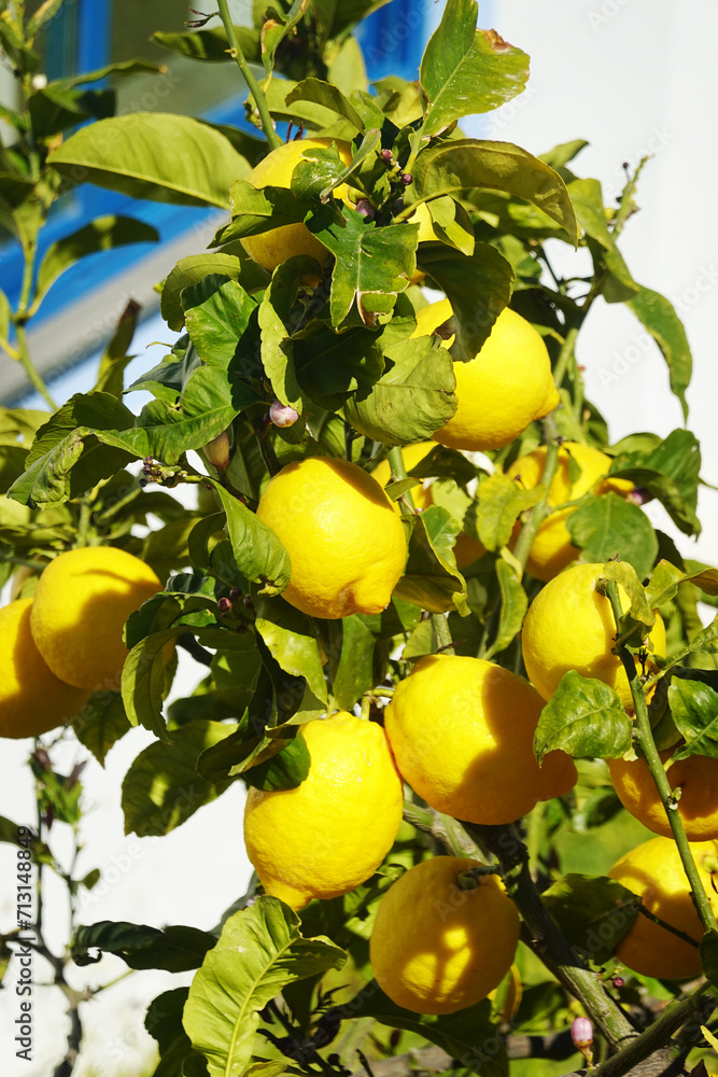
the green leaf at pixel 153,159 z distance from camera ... 770 millimetres
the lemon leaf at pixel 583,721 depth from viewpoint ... 549 millimetres
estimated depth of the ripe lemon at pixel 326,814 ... 604 millimetres
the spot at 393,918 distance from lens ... 665 millimetres
